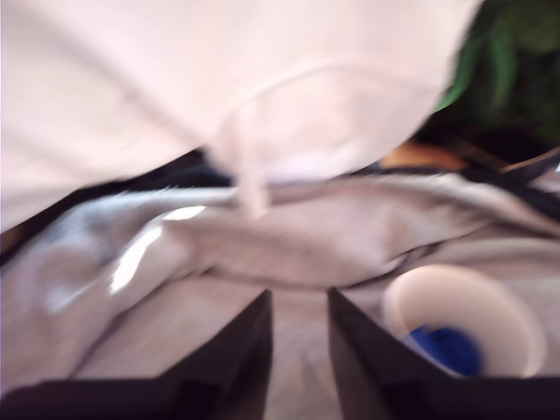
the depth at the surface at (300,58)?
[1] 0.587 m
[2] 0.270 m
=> [2]
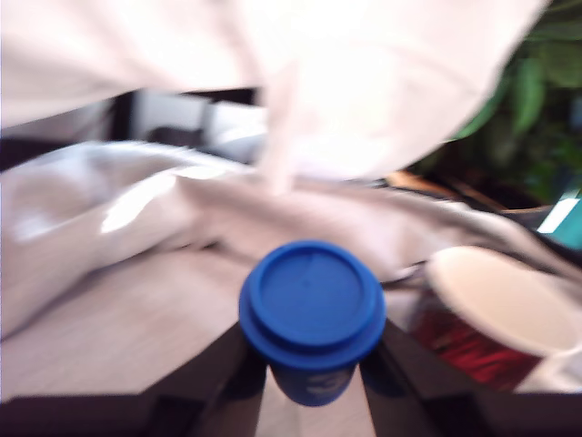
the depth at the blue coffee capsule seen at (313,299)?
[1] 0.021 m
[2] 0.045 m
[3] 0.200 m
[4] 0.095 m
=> [4]
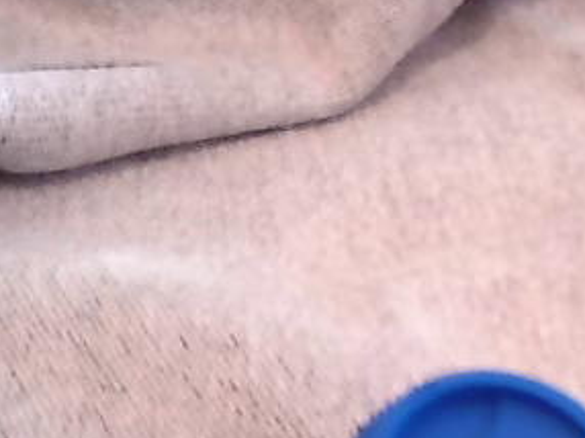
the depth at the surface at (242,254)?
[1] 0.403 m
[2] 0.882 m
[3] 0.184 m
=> [3]
